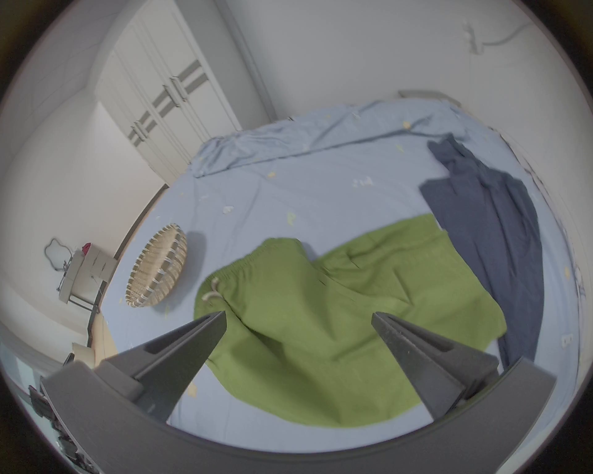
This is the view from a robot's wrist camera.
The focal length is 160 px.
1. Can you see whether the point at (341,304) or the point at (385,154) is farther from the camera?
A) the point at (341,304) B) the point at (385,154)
B
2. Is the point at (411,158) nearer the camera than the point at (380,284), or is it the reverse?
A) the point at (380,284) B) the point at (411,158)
A
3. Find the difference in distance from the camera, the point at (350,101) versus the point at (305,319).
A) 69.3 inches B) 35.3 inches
B
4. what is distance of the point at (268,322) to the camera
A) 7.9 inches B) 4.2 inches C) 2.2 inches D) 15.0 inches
A
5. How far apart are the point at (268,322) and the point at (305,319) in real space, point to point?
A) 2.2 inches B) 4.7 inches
A
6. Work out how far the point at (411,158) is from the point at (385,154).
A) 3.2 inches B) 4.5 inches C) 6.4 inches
A
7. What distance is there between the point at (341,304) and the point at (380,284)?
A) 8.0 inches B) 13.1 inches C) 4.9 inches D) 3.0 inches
D
